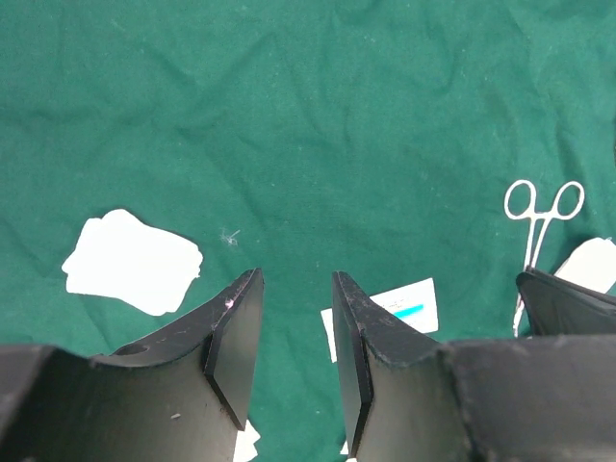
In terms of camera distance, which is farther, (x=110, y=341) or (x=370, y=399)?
(x=110, y=341)

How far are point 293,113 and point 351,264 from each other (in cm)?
11.6

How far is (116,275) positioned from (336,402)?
19.9 centimetres

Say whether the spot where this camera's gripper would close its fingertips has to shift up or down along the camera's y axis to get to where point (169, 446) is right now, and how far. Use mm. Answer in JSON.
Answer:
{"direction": "down", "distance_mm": 20}

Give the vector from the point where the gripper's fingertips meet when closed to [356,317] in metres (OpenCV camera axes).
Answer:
(0.017, 0.004, -0.054)

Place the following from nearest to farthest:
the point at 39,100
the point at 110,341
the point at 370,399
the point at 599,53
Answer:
the point at 370,399
the point at 39,100
the point at 110,341
the point at 599,53

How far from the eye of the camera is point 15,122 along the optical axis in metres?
0.208

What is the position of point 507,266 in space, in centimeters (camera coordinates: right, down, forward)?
(16.8, 2.5, 32.0)

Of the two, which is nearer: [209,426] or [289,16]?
[209,426]

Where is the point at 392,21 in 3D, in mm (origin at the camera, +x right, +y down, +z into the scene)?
(53, -140, 243)

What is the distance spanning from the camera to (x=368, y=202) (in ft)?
0.896

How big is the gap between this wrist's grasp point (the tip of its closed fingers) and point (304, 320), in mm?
144

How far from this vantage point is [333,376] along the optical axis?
0.305 m

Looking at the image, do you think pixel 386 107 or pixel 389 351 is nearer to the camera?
pixel 389 351

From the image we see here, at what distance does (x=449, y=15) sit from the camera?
0.823ft

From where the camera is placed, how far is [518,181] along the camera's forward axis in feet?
0.984

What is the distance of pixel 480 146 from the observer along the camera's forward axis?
28.3 cm

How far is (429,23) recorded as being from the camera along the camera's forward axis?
0.249 metres

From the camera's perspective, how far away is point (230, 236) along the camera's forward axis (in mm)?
255

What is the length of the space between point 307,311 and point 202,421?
21.1 centimetres

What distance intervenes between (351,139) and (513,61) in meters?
0.134

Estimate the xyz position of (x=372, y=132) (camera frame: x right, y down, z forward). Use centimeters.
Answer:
(4.2, -7.2, 26.0)

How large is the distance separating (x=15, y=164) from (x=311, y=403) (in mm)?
263

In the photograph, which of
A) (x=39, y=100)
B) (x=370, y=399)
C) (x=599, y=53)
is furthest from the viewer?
(x=599, y=53)

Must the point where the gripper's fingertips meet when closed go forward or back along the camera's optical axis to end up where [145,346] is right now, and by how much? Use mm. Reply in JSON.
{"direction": "back", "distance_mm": 74}

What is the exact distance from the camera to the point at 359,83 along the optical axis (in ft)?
0.816

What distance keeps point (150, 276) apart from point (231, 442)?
173 millimetres
